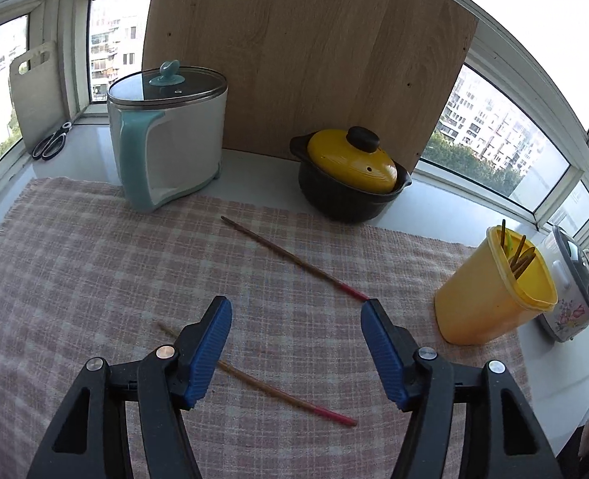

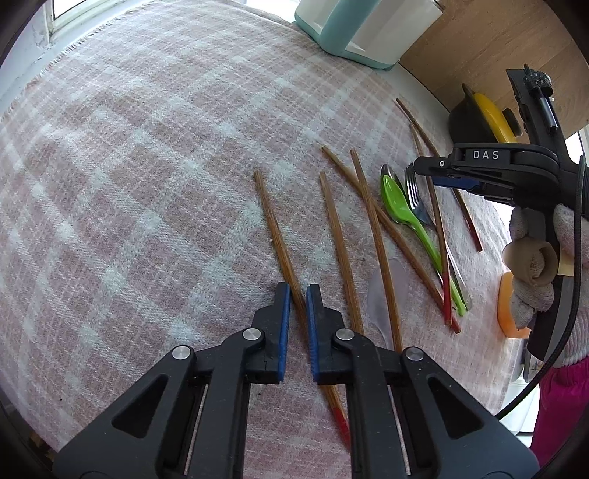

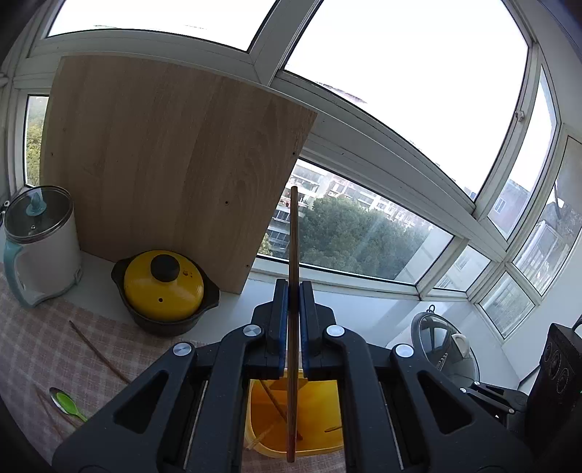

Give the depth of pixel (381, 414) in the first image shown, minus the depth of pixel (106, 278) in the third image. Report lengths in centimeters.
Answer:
-12.5 cm.
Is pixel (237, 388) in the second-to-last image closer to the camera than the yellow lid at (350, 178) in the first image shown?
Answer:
Yes.
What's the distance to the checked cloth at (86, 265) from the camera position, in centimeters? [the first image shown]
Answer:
23.3 cm.
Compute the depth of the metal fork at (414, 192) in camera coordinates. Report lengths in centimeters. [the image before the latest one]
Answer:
19.0 cm.
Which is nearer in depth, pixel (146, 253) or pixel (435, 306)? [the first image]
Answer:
Pixel (146, 253).
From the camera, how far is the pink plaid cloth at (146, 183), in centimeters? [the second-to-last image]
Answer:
11.2 cm.
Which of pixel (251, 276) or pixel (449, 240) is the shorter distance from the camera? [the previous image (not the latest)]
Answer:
Pixel (251, 276).
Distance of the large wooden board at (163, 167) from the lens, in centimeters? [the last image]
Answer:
32.7 cm.
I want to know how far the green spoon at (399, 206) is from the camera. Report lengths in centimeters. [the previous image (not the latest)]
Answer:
17.0 cm.
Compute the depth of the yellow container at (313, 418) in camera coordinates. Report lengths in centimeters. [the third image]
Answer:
26.7 cm.
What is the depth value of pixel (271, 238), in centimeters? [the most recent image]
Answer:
59.2 cm.
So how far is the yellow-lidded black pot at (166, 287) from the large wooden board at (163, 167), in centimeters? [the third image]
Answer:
19.9 cm.
